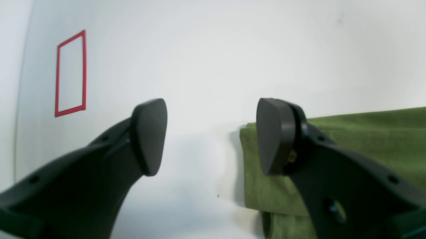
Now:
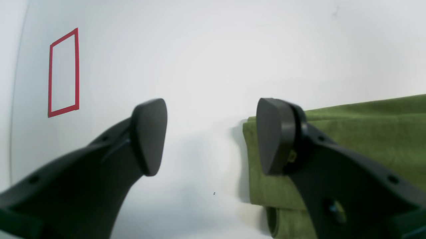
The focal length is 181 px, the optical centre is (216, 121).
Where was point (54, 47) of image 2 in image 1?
[61, 48]
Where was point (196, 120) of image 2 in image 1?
[196, 124]
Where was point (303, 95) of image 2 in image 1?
[300, 103]
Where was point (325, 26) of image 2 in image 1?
[324, 35]
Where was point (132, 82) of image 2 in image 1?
[135, 85]
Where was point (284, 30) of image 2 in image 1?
[283, 38]
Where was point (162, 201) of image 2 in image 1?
[161, 202]
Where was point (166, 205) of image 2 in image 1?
[164, 206]
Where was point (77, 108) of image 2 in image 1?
[84, 108]
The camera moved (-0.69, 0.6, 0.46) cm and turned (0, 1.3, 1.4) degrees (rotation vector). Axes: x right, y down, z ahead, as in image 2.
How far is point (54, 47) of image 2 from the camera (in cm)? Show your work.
In image 1: (61, 48)
Lens distortion: small
Corrected for the turn = (61, 48) rotated by (0, -1.3, -1.4) degrees = (52, 50)
Disparity in y = 50 - 47 = 3 px, too small to triangulate
Depth by eye ≈ 35.7 cm
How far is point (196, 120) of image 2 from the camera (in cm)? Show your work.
In image 1: (196, 124)
Lens distortion: small
Corrected for the turn = (196, 124) rotated by (0, -1.3, -1.4) degrees = (192, 125)
Disparity in y = 125 - 120 = 5 px, too small to triangulate
Depth by eye ≈ 23.5 cm
